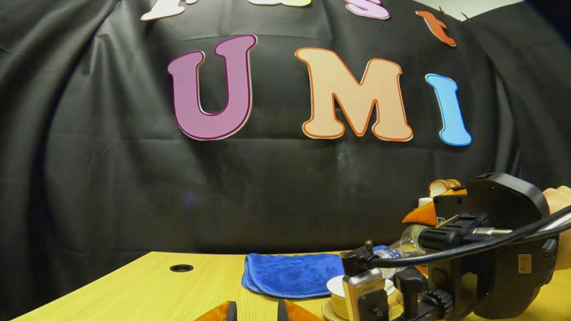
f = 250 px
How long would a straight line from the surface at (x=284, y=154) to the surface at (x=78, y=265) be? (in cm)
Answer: 64 cm
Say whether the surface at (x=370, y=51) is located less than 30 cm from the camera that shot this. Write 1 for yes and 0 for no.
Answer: 0
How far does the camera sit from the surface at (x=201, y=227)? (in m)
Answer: Depth: 0.58 m.
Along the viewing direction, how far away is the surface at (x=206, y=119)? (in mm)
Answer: 581 mm.
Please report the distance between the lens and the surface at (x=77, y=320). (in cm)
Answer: Maybe 15 cm.
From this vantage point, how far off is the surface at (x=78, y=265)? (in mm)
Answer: I'd say 392 mm.
